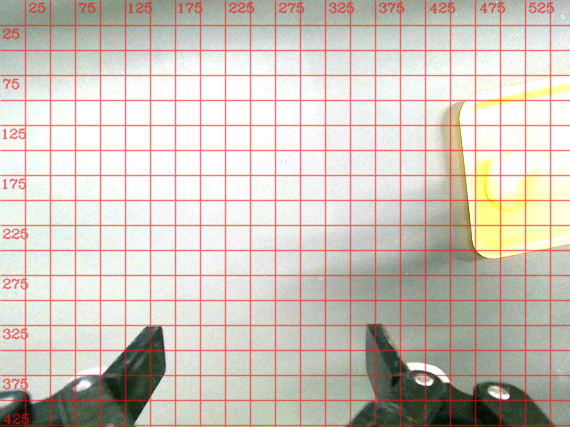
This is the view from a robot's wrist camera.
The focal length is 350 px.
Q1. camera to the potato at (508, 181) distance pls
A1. 514 mm

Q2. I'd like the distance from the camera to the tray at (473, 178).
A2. 537 mm

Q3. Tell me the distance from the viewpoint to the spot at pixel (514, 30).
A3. 527 mm

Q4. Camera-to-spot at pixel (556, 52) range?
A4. 534 mm

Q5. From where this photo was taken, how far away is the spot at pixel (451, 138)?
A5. 552 mm

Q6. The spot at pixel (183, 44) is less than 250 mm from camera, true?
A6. No

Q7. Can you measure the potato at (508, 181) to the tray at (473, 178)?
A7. 48 mm

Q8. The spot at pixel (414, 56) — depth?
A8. 530 mm

